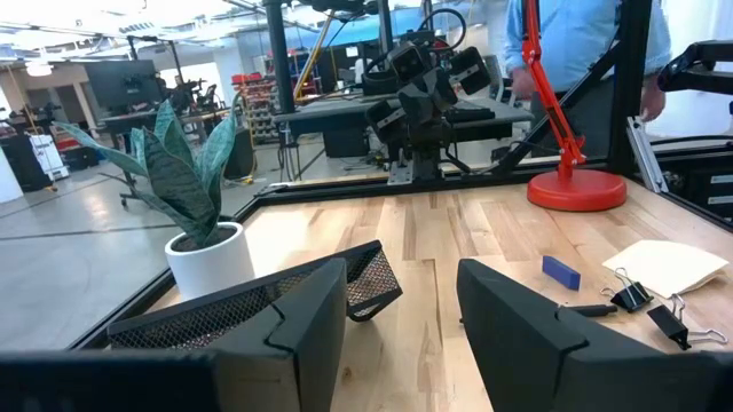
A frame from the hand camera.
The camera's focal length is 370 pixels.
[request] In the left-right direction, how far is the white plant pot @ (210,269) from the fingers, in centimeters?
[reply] Left 19.8 centimeters.
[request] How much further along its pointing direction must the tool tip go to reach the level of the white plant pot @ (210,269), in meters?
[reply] About 0.287 meters.
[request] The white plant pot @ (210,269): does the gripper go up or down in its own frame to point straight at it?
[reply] Down.
